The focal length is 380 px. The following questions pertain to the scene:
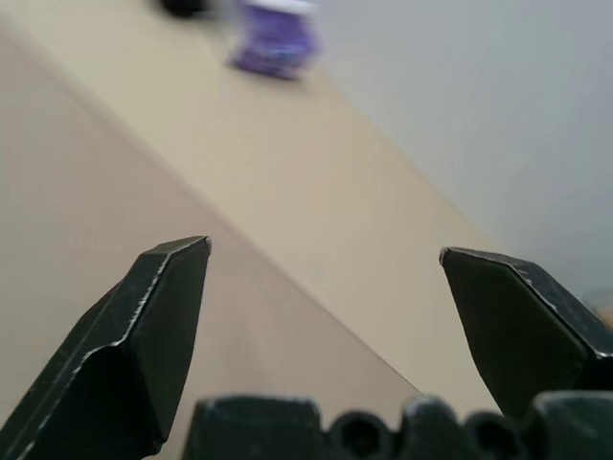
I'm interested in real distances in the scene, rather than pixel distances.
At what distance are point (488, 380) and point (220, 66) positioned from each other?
0.473 meters

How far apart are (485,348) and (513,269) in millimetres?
21

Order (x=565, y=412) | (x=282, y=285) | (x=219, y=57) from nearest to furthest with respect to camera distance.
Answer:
(x=565, y=412) < (x=282, y=285) < (x=219, y=57)

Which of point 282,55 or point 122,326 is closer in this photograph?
point 122,326

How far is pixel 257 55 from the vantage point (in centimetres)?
47.8

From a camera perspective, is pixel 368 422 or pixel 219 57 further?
pixel 219 57

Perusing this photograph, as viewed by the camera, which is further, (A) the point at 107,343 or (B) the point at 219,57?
(B) the point at 219,57

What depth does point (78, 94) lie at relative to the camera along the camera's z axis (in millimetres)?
307

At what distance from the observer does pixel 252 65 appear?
0.488m

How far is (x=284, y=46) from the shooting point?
496mm

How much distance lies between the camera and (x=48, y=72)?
0.302 metres

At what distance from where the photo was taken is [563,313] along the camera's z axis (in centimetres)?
6.3

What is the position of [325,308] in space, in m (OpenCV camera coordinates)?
(0.021, 0.069, 0.336)

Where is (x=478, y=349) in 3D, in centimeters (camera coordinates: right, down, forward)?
(4.0, 2.7, 8.6)

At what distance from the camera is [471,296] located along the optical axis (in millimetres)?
88

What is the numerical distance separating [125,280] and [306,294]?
0.271 m

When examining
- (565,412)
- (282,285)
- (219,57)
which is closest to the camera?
(565,412)

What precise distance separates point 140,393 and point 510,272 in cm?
7.0

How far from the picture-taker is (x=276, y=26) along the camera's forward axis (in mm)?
482

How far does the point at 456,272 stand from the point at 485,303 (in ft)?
0.046

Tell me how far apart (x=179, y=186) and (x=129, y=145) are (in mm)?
51

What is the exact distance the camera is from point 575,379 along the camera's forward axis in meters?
0.059

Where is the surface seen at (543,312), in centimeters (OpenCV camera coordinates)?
(4.2, 1.4, 6.5)
